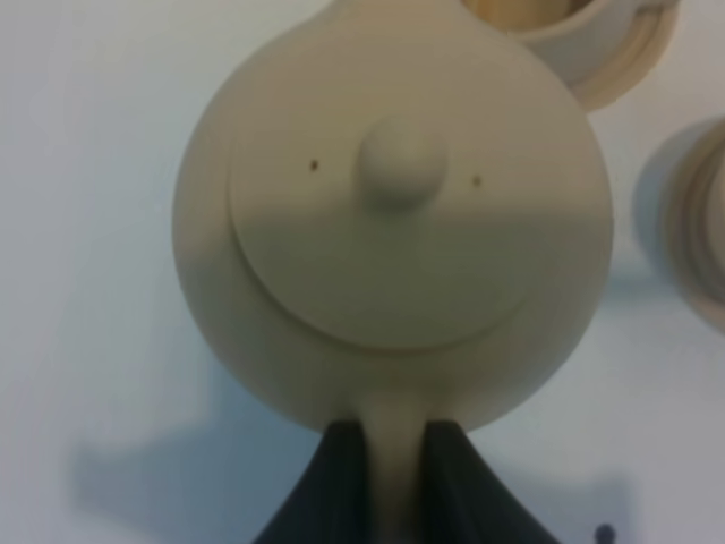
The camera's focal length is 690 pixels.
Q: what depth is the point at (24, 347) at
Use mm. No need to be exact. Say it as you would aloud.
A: two hundred thirty-eight millimetres
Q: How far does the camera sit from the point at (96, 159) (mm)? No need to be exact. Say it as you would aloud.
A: two hundred thirty-seven millimetres
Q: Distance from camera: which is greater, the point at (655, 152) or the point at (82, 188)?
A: the point at (82, 188)
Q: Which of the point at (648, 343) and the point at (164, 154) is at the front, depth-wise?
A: the point at (648, 343)
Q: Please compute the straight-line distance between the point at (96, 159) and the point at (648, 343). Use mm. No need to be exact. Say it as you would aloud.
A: one hundred eighty-five millimetres
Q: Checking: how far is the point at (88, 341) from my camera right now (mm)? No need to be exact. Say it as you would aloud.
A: two hundred twenty-six millimetres
